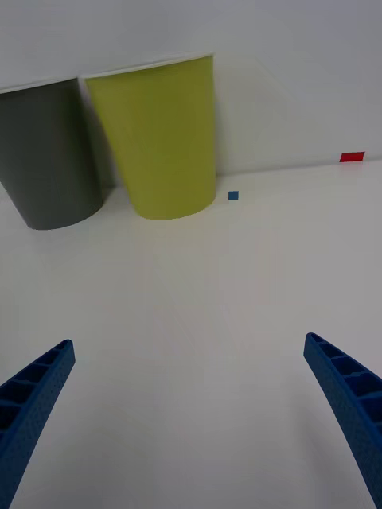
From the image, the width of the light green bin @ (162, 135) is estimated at 0.17 metres.
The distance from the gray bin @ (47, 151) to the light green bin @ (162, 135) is 0.19 metres.
